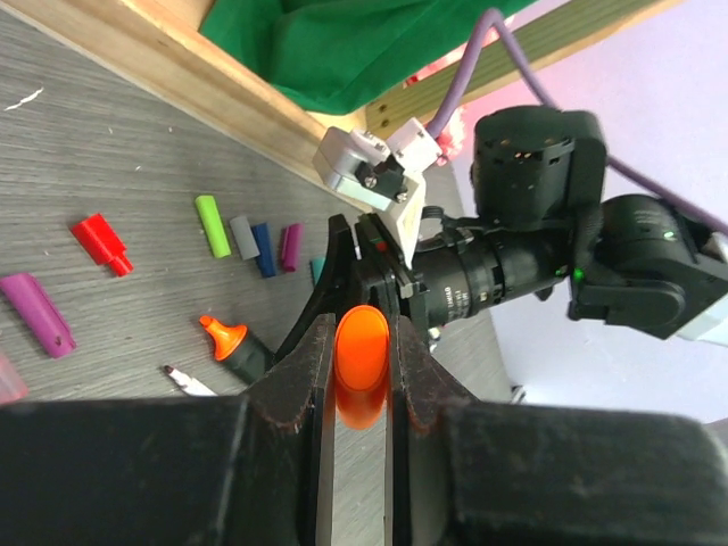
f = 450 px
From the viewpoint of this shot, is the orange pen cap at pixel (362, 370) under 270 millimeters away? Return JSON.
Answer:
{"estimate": true}
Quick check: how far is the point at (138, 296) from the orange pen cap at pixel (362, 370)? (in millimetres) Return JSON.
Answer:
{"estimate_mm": 181}
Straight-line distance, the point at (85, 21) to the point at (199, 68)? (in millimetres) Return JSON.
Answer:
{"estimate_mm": 60}
